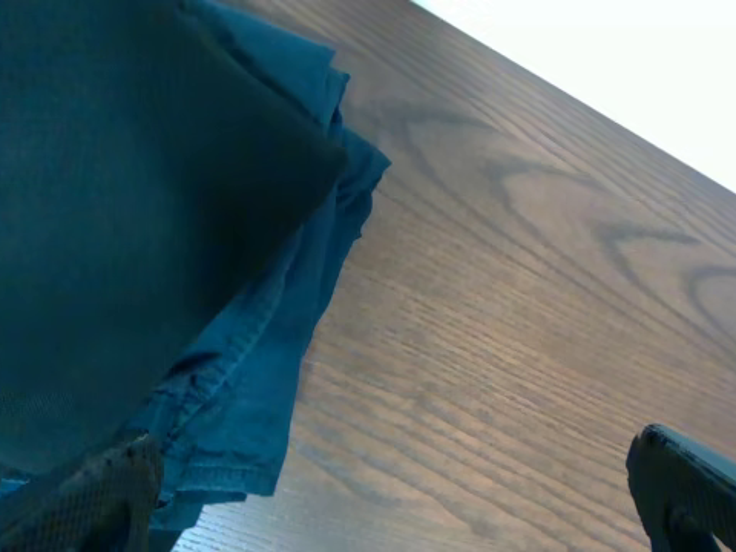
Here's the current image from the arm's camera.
(1) Before approaching the dark fabric at x=115, y=170, how far must I move horizontally and vertically to be lined up (m)? Answer in JSON. Count left and up as positive.
Solution: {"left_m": 0.103, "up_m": 0.027}
(2) How far forward is the dark fabric at x=115, y=170, measured from the fingertips along where the gripper points (m)? Answer in JSON.
Solution: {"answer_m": 0.109}
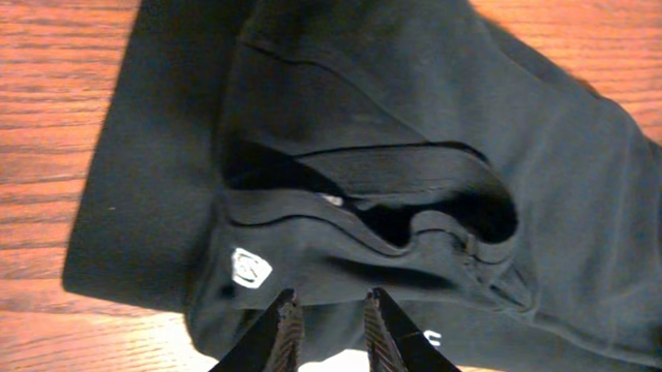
(3) Before approaching the black fabric at x=385, y=106, how far must I move horizontally and vertically to be lined up (m)? Answer in JSON. Use signs: + is left and up.
Solution: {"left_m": -0.026, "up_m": 0.034}
(4) How far forward is the small white logo at x=251, y=269, measured from the fingertips along where the gripper points (m)? Answer in JSON.
Solution: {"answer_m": 0.039}
